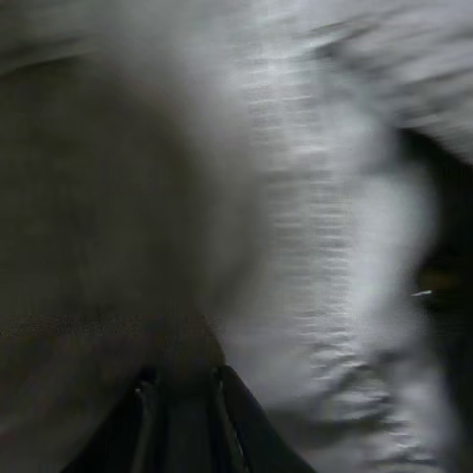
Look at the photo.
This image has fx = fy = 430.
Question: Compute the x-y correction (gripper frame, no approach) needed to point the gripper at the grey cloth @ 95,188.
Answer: left: 20 millimeters, up: 39 millimeters

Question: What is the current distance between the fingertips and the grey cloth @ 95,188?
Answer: around 50 millimeters

